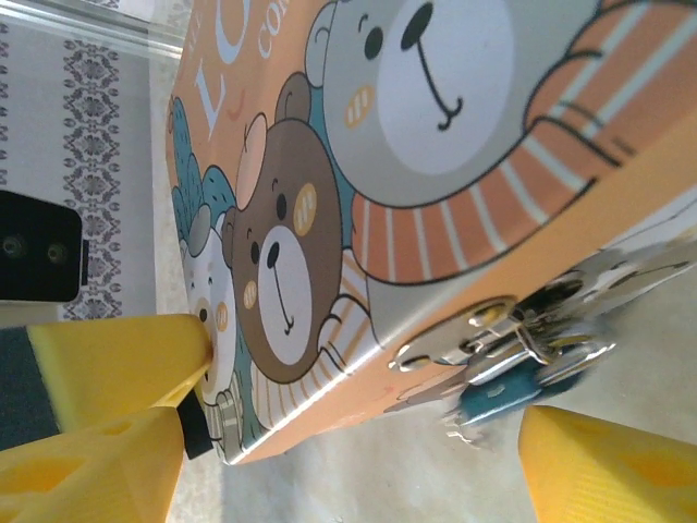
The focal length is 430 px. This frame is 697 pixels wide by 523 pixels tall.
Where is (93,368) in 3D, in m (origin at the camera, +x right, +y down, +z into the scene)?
(-0.060, 0.024, 0.100)

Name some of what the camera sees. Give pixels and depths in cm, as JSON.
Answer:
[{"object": "padlock", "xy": [523, 381], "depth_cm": 9.0}]

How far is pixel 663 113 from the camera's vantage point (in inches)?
1.17

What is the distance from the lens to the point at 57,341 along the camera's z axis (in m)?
0.099

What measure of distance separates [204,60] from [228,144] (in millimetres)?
34

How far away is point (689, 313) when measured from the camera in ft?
0.286

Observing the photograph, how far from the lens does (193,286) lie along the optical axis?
13.0 centimetres

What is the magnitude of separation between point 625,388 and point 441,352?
63 millimetres

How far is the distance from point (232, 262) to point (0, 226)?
0.115 metres

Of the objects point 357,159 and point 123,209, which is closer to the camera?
point 357,159

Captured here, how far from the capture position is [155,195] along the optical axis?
570 mm

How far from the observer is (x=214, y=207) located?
4.47 inches

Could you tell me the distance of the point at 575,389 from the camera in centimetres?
10.7

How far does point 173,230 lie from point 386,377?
0.458 metres

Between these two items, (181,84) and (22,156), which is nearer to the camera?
(181,84)

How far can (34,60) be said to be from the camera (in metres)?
0.597

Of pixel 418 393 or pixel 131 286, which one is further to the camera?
pixel 131 286

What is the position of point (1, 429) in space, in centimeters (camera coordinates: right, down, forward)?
(-7.8, 3.7, 9.5)
